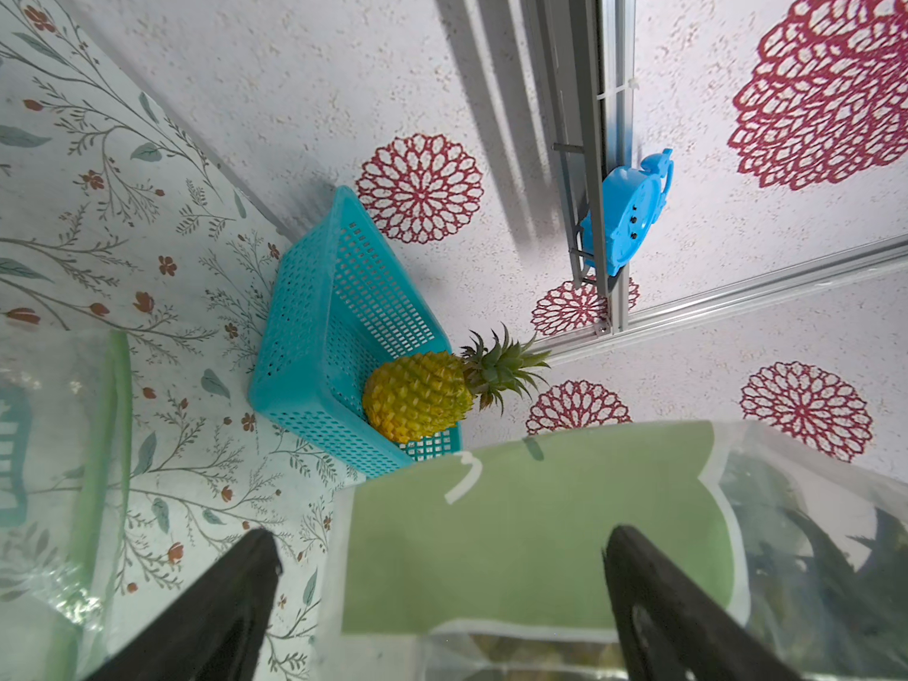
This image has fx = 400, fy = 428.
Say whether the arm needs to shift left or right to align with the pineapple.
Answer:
left
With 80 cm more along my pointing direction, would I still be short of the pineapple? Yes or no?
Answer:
no
